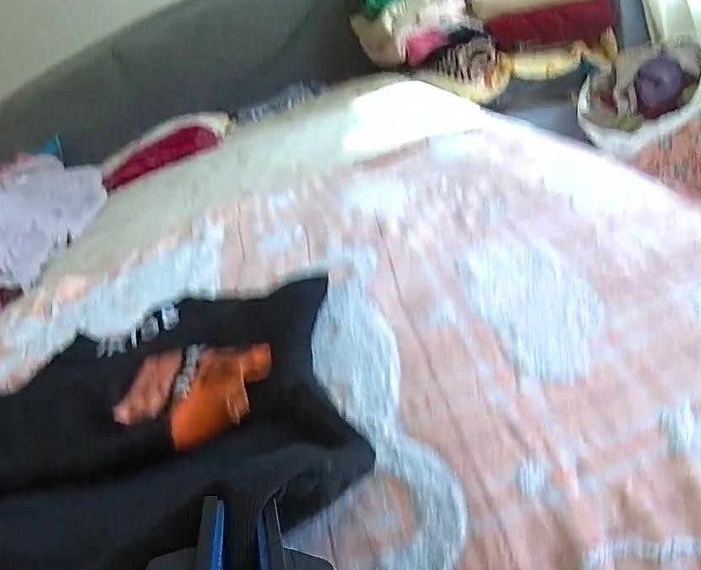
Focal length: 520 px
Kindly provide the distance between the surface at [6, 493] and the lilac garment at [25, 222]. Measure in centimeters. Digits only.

99.6

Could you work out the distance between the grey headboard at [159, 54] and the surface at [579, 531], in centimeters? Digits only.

224.0

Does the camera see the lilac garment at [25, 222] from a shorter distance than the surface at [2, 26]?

yes

